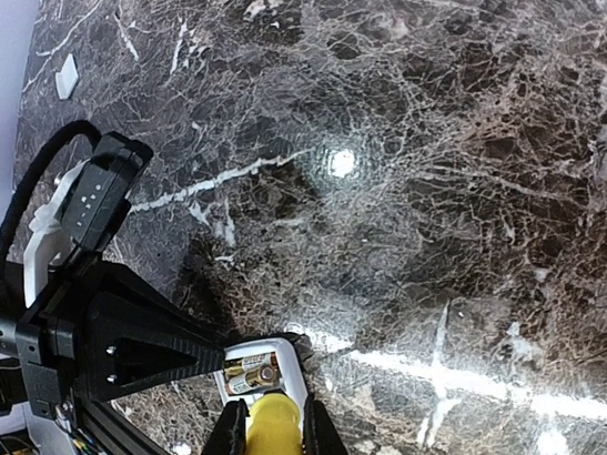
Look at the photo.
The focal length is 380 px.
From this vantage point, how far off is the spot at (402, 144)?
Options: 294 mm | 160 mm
160 mm
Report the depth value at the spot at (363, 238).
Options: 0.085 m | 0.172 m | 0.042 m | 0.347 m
0.172 m
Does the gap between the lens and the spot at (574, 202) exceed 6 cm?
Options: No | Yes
Yes
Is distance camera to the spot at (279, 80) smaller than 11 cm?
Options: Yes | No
No
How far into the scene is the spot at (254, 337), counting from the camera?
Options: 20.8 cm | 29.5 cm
20.8 cm
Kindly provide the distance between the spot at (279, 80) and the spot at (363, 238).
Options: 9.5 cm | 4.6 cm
9.5 cm
